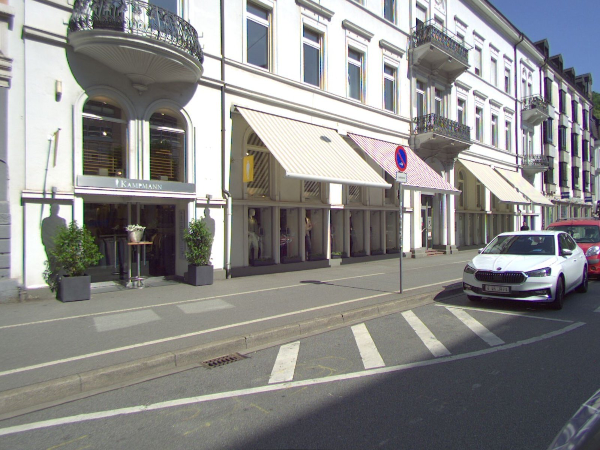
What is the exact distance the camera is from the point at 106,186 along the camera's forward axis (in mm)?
8619

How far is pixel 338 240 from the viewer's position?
14.9 meters

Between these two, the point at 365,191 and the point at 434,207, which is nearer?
the point at 365,191

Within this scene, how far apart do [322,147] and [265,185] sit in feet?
7.65

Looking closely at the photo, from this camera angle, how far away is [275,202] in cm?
1209

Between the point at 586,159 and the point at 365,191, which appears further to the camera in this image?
the point at 586,159

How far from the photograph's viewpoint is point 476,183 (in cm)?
2227

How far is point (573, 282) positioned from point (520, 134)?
23.2 m

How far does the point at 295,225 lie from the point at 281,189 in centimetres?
149

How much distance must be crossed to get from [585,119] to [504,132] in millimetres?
23275

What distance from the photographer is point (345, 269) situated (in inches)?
515

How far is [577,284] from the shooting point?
798cm

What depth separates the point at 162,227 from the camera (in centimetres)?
1565

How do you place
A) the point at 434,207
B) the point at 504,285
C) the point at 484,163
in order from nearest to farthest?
the point at 504,285 < the point at 434,207 < the point at 484,163

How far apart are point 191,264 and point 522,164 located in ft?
85.7

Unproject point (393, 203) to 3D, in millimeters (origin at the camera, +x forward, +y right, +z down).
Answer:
(16890, 4206, -920)

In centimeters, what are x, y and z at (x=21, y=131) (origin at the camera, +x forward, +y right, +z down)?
(770, -583, -187)

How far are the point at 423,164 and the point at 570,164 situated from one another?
28993 mm

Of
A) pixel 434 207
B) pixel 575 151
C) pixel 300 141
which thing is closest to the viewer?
pixel 300 141

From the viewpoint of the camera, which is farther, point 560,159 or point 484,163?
point 560,159

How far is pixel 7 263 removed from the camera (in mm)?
7430

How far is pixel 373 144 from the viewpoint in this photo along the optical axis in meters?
14.6

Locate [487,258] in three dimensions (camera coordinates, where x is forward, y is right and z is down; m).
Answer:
(7.80, 3.89, 0.67)
